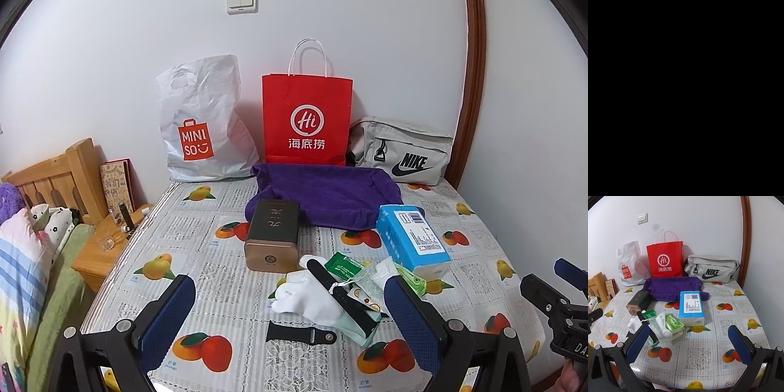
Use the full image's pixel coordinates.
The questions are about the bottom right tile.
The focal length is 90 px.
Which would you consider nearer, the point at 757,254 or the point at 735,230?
the point at 757,254

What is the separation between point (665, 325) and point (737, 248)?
74.3 cm

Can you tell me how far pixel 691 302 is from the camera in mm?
365

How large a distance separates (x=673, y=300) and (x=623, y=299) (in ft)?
1.151

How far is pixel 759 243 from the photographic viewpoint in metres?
0.401

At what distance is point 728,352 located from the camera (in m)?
0.233

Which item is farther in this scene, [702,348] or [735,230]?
[735,230]

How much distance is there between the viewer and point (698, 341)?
282mm

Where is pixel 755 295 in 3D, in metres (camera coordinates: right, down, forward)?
(0.501, 0.006, 0.535)

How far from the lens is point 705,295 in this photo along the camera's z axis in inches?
17.94

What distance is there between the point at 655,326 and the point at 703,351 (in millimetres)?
176

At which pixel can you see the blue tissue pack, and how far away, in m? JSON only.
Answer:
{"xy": [691, 307], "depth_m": 0.342}

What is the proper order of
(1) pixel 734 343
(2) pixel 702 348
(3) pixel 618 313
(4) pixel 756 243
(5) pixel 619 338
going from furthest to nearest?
(4) pixel 756 243, (3) pixel 618 313, (5) pixel 619 338, (2) pixel 702 348, (1) pixel 734 343

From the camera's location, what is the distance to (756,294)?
522 mm

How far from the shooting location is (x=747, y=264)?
0.604 meters

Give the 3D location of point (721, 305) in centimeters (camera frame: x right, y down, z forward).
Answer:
(17.3, 5.3, 42.6)

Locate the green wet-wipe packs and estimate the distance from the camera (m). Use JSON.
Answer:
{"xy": [674, 324], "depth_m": 0.285}

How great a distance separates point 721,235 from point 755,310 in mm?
610

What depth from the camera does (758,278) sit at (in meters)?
0.493
